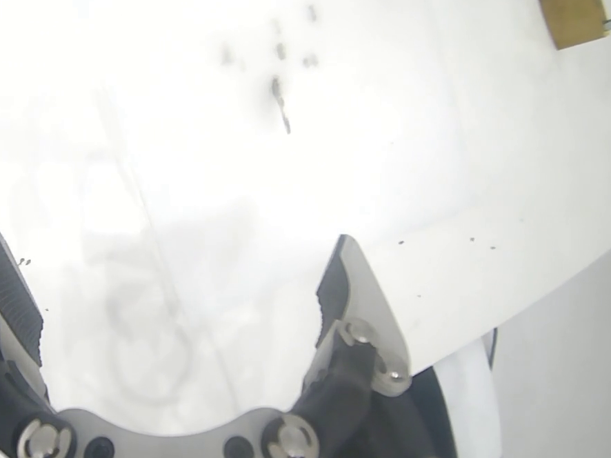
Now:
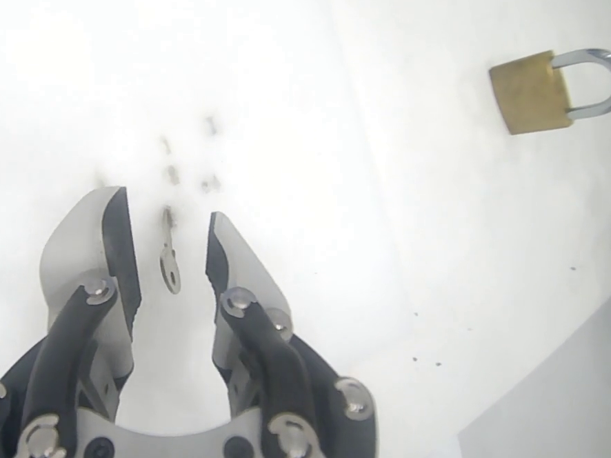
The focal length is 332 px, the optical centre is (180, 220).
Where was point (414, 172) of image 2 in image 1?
[475, 70]
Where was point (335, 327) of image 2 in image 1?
[405, 198]
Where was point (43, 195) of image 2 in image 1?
[182, 59]
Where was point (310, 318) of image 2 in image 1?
[385, 186]
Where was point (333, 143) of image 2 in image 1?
[408, 37]
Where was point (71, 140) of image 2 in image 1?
[205, 16]
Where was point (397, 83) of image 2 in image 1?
out of view
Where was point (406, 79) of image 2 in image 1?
out of view
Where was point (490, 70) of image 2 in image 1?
out of view
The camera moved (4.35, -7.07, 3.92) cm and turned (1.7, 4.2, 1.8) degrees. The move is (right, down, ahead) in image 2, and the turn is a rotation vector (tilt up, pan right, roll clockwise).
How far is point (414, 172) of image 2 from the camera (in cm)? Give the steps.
Same point in image 1: (475, 70)
Lens distortion: too large to triangulate
Estimated depth ≈ 18.1 cm
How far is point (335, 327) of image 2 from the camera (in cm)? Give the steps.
Same point in image 1: (405, 198)
Lens distortion: small
Without the rotation = (405, 198) rotated by (-1.7, -4.2, -1.8) degrees = (370, 202)
Parallax in y = 202 - 327 = -125 px
Pixels from centre = 202 - 220 = -18 px
Depth = (focal length * move down - pixels from centre * move ahead) / parallax = (332 * (-7.07) - (-18) * 3.92) / (-125) = (-2347.24 - (-70.56)) / (-125) = -2276.68 / (-125) = 18.2 cm
